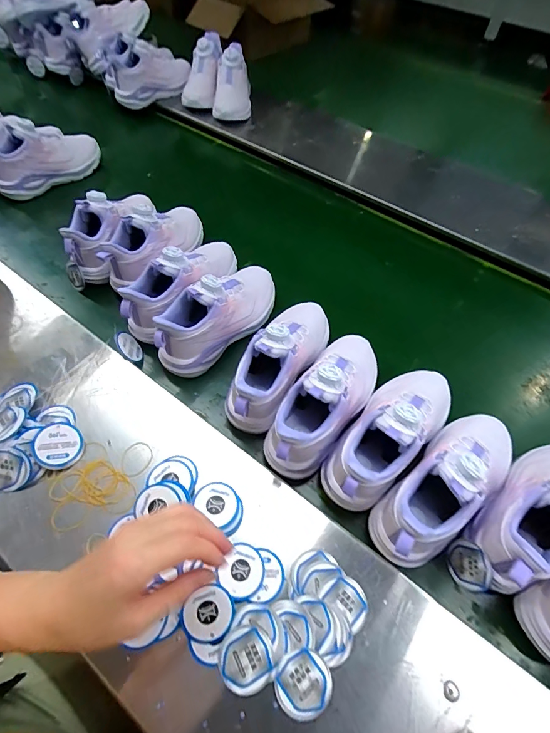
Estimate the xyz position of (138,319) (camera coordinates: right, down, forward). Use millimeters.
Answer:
(-195, -67, 531)

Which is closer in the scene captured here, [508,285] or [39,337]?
[39,337]

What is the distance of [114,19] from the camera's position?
856mm

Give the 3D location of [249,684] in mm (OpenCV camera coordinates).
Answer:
(-23, 278, 324)

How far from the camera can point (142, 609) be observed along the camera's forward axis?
0.816 ft

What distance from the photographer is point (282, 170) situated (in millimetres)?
827

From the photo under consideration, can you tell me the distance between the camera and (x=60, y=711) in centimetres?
39.0

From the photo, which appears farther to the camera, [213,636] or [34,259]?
[34,259]

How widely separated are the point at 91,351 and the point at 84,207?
0.749ft

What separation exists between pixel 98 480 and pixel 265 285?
358mm

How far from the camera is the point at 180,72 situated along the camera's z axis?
0.876m

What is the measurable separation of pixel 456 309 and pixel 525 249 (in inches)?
7.40

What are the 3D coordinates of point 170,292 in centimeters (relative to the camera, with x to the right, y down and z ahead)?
(-14.6, -10.3, 51.6)

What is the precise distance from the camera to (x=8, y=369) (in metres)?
0.486

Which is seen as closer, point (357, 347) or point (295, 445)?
point (295, 445)

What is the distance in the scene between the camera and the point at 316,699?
0.320m

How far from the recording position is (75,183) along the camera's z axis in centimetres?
75.2

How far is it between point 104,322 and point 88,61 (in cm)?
74.2

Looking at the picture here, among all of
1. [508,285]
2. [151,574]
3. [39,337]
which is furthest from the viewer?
[508,285]

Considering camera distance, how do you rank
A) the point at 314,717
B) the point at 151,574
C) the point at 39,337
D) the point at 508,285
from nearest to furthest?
1. the point at 151,574
2. the point at 314,717
3. the point at 39,337
4. the point at 508,285

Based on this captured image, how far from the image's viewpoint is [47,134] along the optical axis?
2.345 feet

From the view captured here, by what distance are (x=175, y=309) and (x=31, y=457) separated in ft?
0.804

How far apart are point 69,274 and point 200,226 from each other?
23.6 cm
